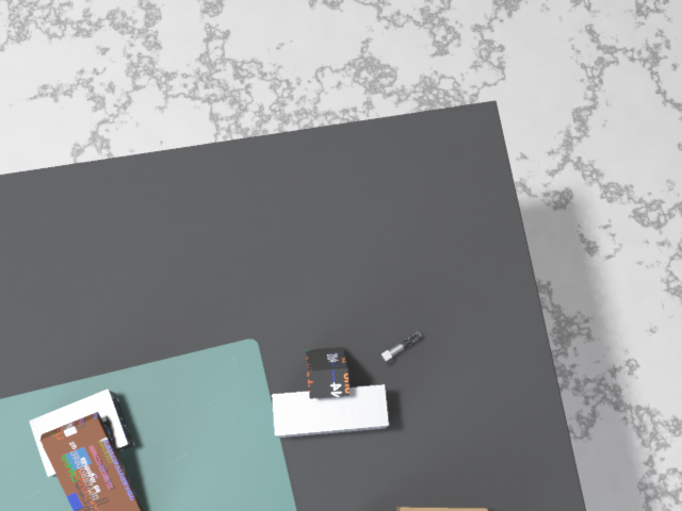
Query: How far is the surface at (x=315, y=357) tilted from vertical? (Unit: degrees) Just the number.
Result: 23
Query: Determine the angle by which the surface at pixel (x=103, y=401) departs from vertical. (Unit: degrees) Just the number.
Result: 90
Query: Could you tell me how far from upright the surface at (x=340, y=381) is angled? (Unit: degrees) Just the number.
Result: 67
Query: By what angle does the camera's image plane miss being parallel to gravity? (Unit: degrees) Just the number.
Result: 76
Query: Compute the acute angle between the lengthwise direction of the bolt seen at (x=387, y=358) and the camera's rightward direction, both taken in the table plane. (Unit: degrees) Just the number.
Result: 33
